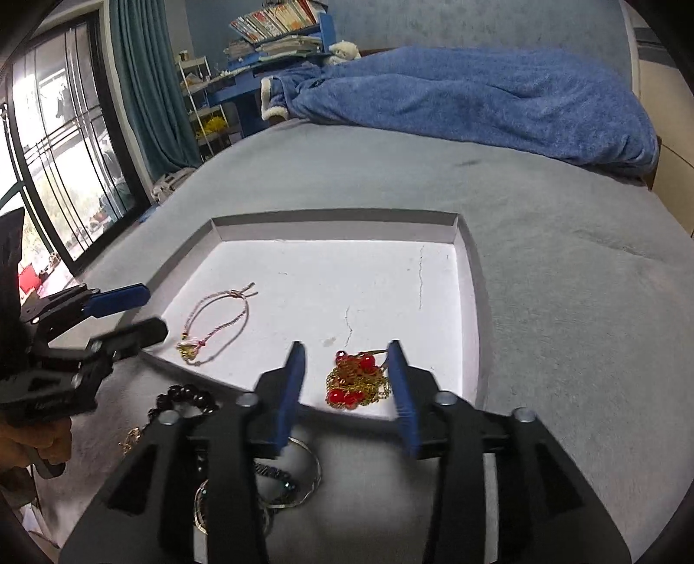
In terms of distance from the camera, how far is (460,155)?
46.7 centimetres

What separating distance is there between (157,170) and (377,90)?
1.634 metres

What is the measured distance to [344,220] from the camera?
26.3 cm

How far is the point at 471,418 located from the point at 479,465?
0.75 inches

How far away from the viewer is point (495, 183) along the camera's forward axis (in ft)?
1.175

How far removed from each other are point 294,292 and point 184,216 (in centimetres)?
33.3

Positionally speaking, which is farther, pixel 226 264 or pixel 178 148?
pixel 178 148

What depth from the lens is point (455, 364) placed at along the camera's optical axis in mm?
160

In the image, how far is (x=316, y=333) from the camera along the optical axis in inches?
7.76

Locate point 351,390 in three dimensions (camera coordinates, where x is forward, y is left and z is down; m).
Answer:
(0.152, -0.005, 0.064)

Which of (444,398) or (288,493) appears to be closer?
(444,398)

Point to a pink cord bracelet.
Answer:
(216, 323)

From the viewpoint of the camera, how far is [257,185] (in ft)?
1.505

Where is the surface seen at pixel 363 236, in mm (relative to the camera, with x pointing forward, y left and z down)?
(267, -20, -49)

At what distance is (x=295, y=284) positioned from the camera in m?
0.239

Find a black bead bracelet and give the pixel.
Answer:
[188,398]

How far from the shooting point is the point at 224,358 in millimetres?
190

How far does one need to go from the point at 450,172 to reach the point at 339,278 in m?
0.309

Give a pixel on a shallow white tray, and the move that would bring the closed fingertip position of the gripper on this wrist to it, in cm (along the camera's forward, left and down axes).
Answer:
(470, 304), offset (4.5, -8.9, -2.2)

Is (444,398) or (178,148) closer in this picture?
(444,398)
